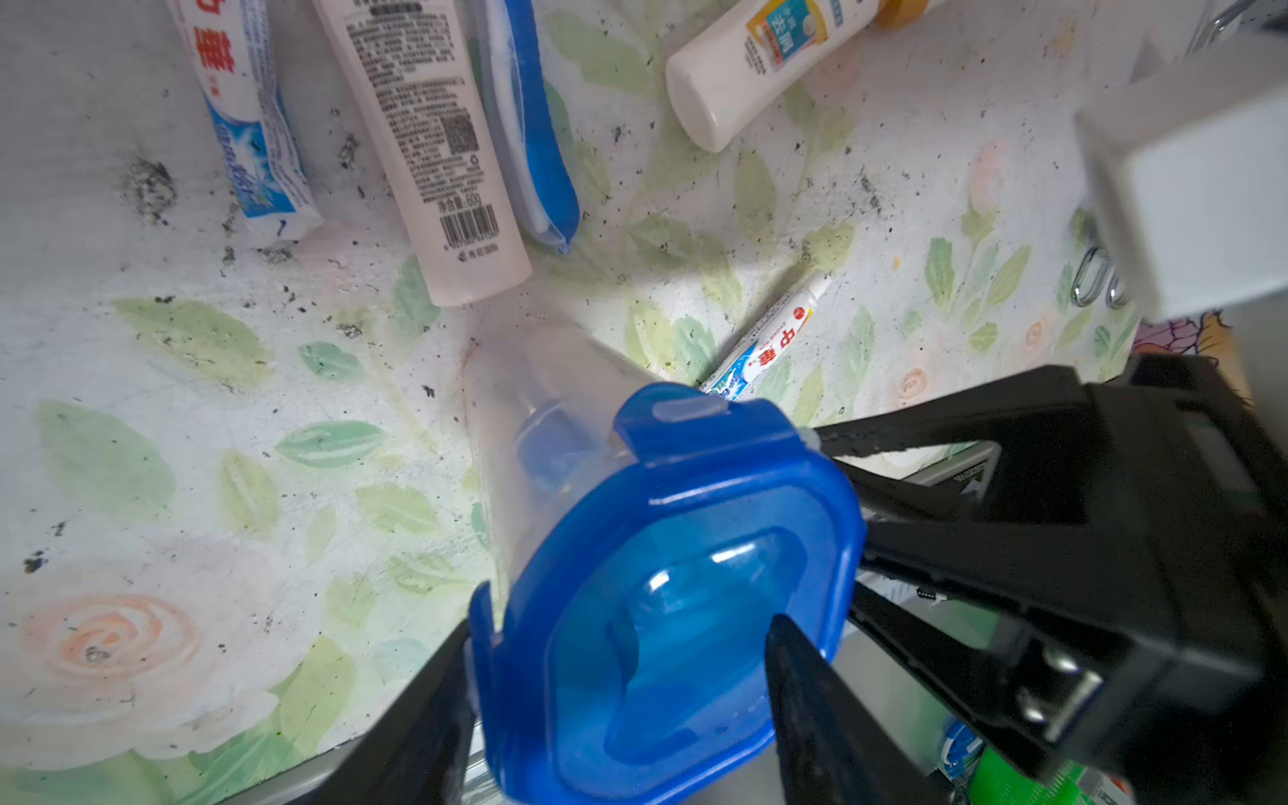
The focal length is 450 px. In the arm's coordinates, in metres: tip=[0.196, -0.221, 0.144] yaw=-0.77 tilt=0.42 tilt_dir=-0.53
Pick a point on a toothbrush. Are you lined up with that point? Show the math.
Toothbrush: pixel (528, 127)
Going straight down, the gripper lands at: (630, 645)
Gap right in the picture ≈ 0.012 m (as if seen from straight overhead; perspective puts the point's pixel left of the landing spot)
Gap up in the picture ≈ 0.105 m
Picture right, in the arm's axes = (cos(yaw), sin(yaw)) = (cos(-0.77), sin(-0.77)) = (0.718, -0.696)
Picture up, in the arm's axes = (-sin(yaw), cos(yaw)) = (0.696, 0.718)
Move = gap right × picture right + gap up × picture up = 0.012 × (0.718, -0.696) + 0.105 × (0.696, 0.718) = (0.082, 0.067) m
Target = tip + move = (0.196, -0.221) + (0.082, 0.067) = (0.278, -0.154) m
Length of the move = √(0.082² + 0.067²) = 0.106 m
Lined up (within 0.02 m)? 0.106 ≥ 0.02, so no
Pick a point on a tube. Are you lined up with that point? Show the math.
Tube: pixel (257, 138)
Going straight down, the gripper lands at: (630, 645)
Gap right in the picture ≈ -0.069 m
Gap up in the picture ≈ 0.099 m
Picture right, in the arm's axes = (cos(yaw), sin(yaw)) = (cos(-0.77), sin(-0.77)) = (0.718, -0.696)
Picture up, in the arm's axes = (-sin(yaw), cos(yaw)) = (0.696, 0.718)
Move = gap right × picture right + gap up × picture up = -0.069 × (0.718, -0.696) + 0.099 × (0.696, 0.718) = (0.019, 0.119) m
Target = tip + move = (0.196, -0.221) + (0.019, 0.119) = (0.215, -0.102) m
Length of the move = √(0.019² + 0.119²) = 0.121 m
Lined up (within 0.02 m)? 0.121 ≥ 0.02, so no
